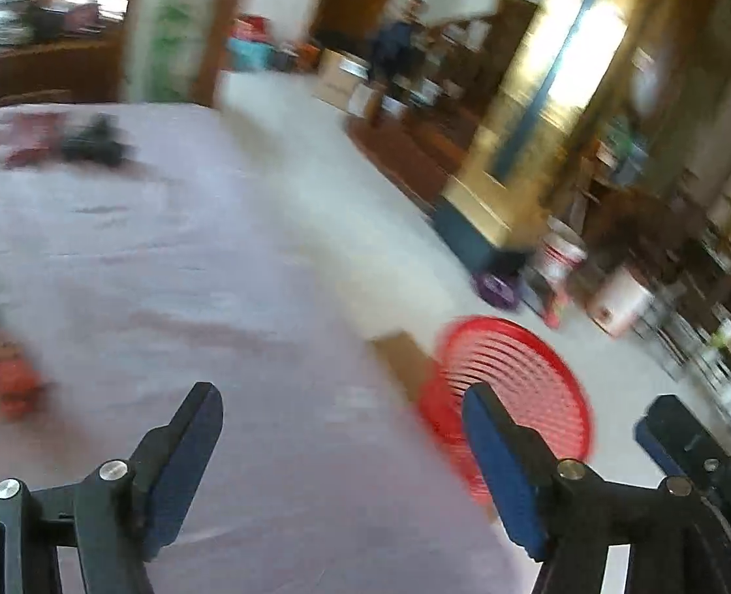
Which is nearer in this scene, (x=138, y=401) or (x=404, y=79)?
(x=138, y=401)

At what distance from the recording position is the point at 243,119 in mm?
2611

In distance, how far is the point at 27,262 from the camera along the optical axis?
0.30m

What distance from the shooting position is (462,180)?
2097 mm

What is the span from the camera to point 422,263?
2046 millimetres

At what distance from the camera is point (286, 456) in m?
0.28

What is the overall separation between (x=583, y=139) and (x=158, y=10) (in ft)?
6.13

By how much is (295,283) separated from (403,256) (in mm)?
1644

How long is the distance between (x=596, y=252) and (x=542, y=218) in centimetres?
157.2

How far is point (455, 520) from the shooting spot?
10.98 inches

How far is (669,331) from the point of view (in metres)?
2.75

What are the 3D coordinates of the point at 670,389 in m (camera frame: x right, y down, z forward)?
(2.174, 0.673, 2.189)

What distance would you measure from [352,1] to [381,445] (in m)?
5.23

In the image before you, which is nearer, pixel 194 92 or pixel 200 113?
pixel 200 113

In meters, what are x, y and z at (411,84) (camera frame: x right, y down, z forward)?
(0.400, -1.754, 2.986)

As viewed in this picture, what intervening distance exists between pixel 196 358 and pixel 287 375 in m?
0.08

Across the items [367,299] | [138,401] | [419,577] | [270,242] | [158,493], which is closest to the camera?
[158,493]

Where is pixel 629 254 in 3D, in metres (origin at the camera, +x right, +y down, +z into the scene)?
(2.185, -0.329, 2.782)

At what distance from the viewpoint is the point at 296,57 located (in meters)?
3.85

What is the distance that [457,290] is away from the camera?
78.37 inches

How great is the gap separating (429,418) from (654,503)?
0.988 ft

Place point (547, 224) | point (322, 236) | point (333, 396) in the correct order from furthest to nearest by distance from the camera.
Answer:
1. point (547, 224)
2. point (322, 236)
3. point (333, 396)

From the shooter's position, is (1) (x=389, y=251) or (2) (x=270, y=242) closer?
(2) (x=270, y=242)
